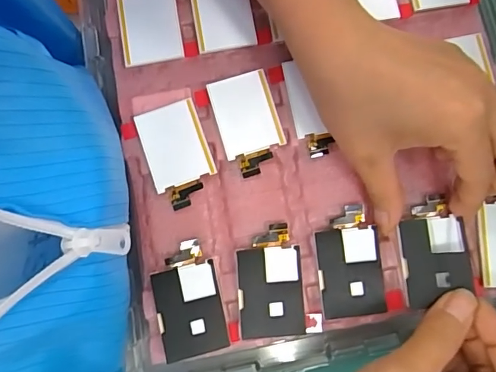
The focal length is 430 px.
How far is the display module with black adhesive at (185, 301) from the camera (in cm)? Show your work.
Edges: (181, 242), (205, 354)
True size ≈ 6.1 cm
Size in the image = √((205 - 181)² + (354 - 242)²) = 115 px
Distance from the camera = focal length × true size / size in the image = 430 × 6.1 / 115 = 22.8 cm
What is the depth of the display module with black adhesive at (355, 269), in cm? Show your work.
Edges: (345, 205), (359, 316)
True size ≈ 6.2 cm
Size in the image = √((359 - 345)² + (316 - 205)²) = 112 px
Distance from the camera = focal length × true size / size in the image = 430 × 6.2 / 112 = 23.8 cm
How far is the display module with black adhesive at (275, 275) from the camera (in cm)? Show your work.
Edges: (272, 223), (282, 337)
True size ≈ 6.2 cm
Size in the image = √((282 - 272)² + (337 - 223)²) = 114 px
Distance from the camera = focal length × true size / size in the image = 430 × 6.2 / 114 = 23.4 cm
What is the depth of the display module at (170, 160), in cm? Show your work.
Edges: (154, 109), (186, 207)
True size ≈ 5.9 cm
Size in the image = √((186 - 154)² + (207 - 109)²) = 103 px
Distance from the camera = focal length × true size / size in the image = 430 × 5.9 / 103 = 24.6 cm
